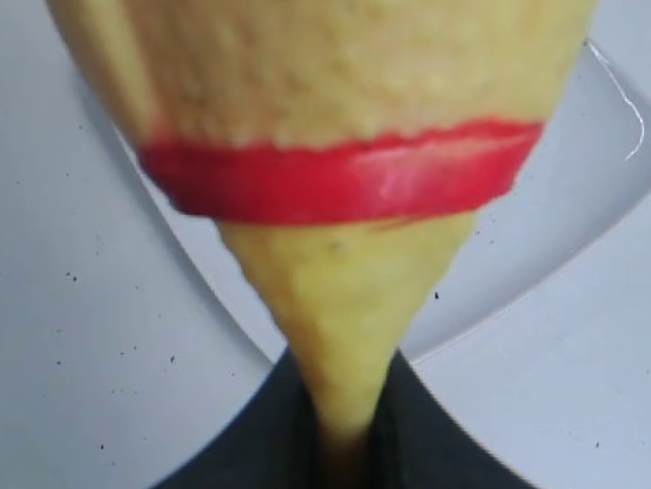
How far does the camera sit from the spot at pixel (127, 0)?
6.9 cm
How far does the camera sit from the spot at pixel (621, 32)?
38.3 cm
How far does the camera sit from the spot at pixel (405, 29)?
6.6 cm
